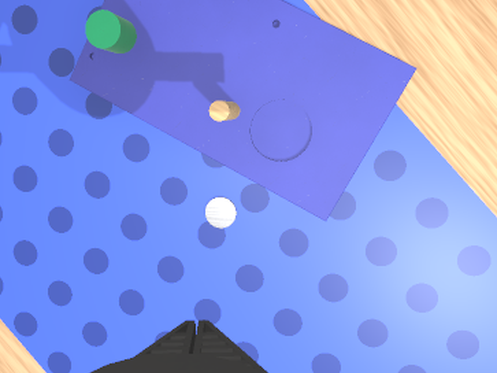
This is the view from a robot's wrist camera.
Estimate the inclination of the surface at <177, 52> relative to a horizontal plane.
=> ~0°
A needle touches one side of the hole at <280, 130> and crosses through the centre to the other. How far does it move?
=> ~4.1 cm
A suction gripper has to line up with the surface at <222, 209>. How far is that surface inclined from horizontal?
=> ~0°
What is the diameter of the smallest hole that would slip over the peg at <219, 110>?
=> ~1.2 cm
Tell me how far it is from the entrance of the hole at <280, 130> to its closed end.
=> ~0.3 cm
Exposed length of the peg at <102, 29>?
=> ~3.0 cm
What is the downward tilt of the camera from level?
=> ~79°
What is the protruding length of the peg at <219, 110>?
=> ~4.8 cm
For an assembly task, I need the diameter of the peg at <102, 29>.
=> ~2.4 cm
